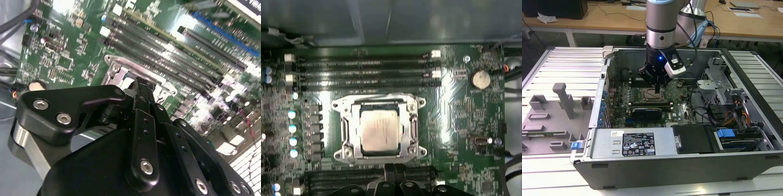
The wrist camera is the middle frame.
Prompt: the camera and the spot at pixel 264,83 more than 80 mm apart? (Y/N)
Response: Y

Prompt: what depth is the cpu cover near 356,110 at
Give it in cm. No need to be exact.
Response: 20

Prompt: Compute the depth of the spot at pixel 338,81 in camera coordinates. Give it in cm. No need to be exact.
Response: 20

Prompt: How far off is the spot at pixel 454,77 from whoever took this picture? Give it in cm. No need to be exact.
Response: 21

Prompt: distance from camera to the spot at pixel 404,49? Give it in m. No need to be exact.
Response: 0.21

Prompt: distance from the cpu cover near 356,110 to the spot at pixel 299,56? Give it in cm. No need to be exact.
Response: 8

